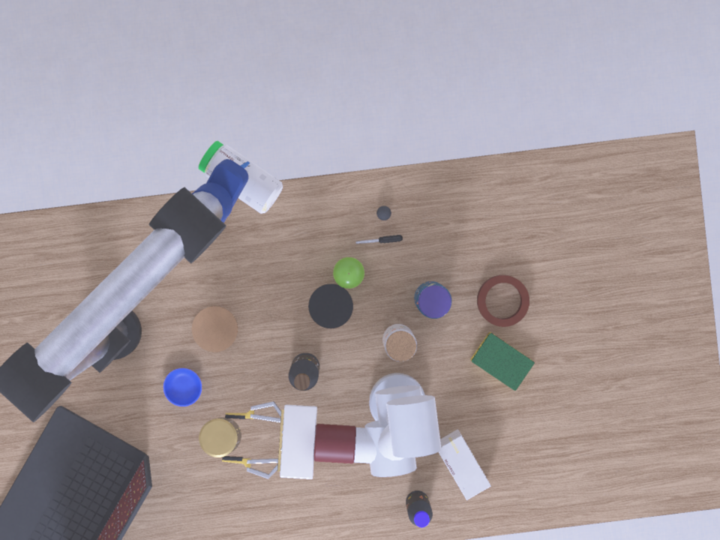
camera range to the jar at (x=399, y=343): 2.40 metres
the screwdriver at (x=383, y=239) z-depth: 2.51 metres
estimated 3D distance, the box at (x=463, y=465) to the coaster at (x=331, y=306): 0.43 metres
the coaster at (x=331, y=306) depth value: 2.53 metres
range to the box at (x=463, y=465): 2.48 metres
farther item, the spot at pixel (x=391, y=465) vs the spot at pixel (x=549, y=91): the spot at pixel (x=549, y=91)
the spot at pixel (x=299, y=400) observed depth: 2.54 metres
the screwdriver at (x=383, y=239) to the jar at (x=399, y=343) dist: 0.24 metres
